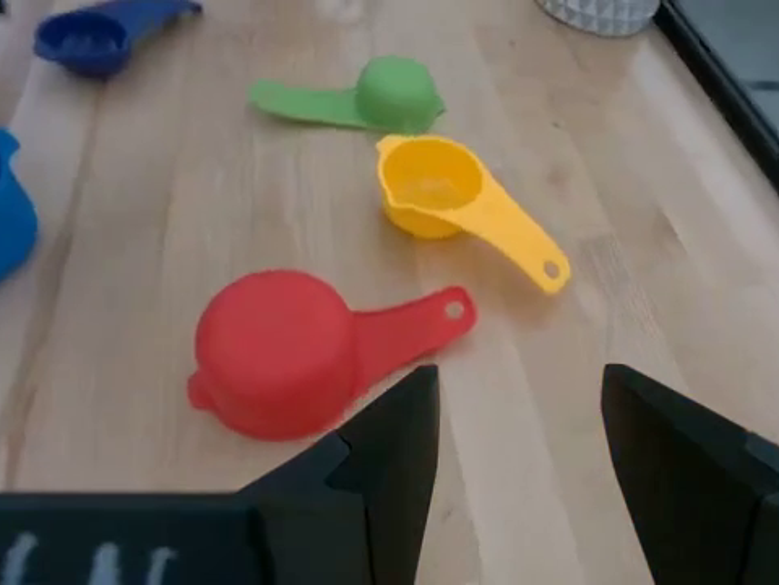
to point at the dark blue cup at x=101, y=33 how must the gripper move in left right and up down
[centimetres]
Left: 26.4 cm and up: 9.9 cm
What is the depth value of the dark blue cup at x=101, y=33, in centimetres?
About 35.8 cm
